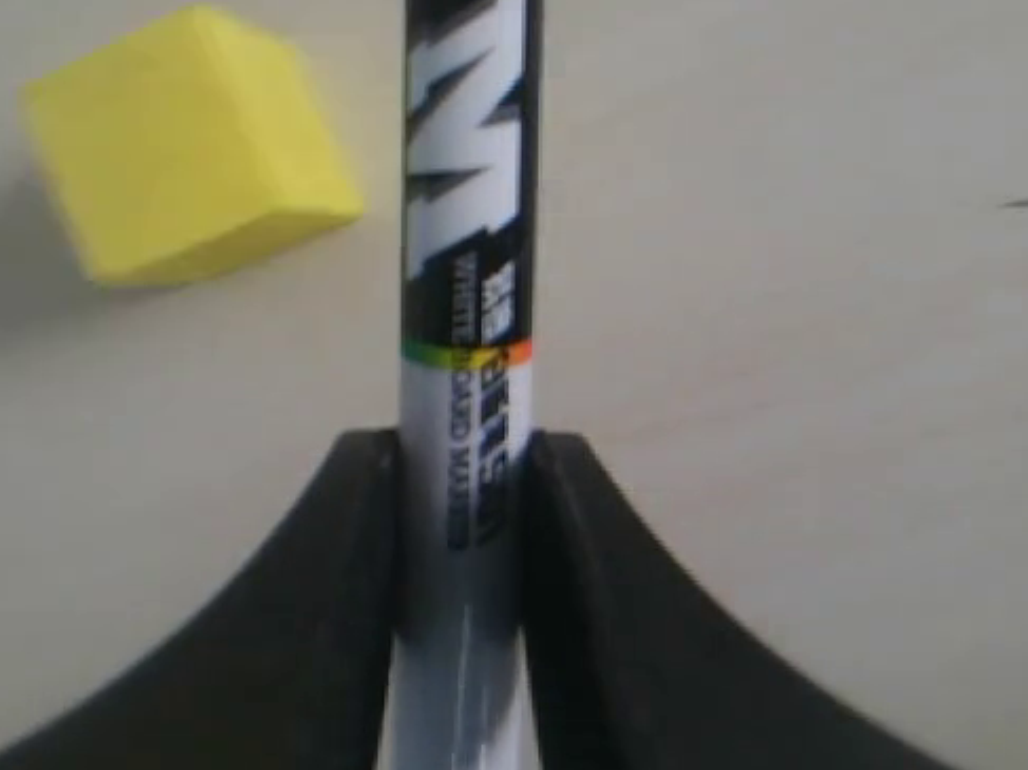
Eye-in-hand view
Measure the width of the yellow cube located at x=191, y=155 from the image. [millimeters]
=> It measures about 81 millimeters.
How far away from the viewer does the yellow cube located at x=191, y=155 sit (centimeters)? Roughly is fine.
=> Depth: 28 centimeters.
